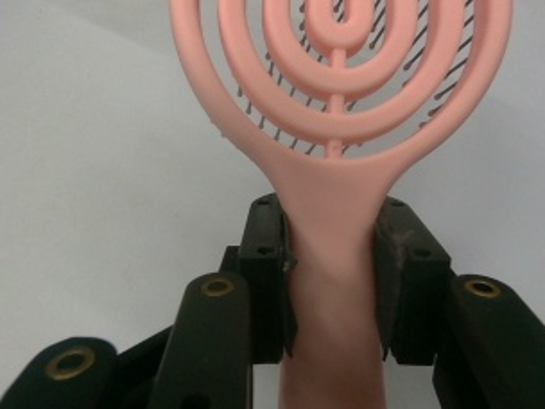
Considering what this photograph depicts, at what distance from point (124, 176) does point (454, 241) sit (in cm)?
15.9

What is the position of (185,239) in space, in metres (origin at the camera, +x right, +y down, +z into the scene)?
(-0.039, 0.016, 0.176)

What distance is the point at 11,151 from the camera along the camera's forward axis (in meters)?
0.201

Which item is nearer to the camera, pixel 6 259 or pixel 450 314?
pixel 450 314

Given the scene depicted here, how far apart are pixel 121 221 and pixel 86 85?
0.306 ft

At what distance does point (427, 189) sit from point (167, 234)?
125mm

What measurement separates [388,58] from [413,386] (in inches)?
4.80

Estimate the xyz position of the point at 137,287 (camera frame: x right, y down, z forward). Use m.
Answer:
(-0.057, 0.035, 0.165)

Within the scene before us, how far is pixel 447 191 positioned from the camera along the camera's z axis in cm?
18.6

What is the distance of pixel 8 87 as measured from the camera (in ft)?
0.733

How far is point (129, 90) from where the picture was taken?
221 mm

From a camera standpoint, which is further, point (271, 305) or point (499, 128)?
point (499, 128)

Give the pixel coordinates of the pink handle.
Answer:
[330,261]

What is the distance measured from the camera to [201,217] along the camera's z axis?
18.1cm

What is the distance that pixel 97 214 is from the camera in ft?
0.600

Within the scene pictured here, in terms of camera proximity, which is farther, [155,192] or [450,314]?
[155,192]

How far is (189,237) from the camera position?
176 mm

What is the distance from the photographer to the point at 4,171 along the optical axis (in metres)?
0.195
